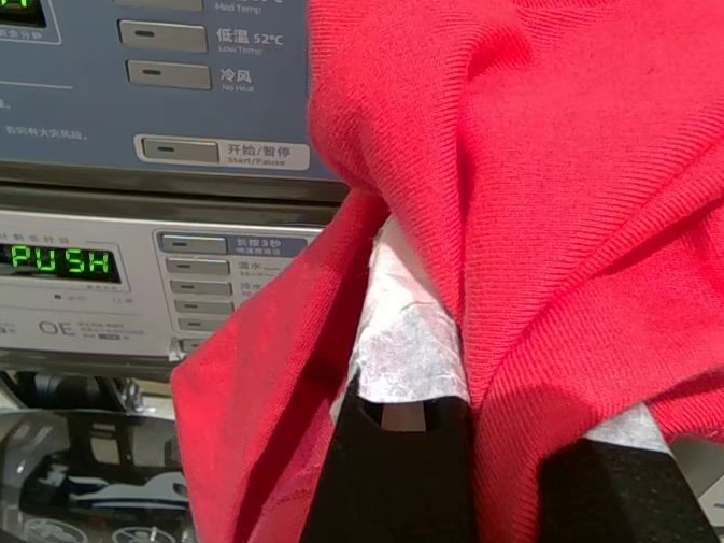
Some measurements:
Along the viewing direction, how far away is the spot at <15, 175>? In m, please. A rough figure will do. 0.28 metres.
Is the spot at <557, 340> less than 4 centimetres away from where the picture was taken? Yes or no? No.
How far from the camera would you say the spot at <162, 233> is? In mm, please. 302 millimetres.
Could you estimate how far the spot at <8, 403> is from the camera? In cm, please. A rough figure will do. 46 centimetres.
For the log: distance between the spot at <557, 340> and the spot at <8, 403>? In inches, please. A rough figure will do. 18 inches.
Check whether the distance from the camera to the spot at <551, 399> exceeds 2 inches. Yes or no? Yes.
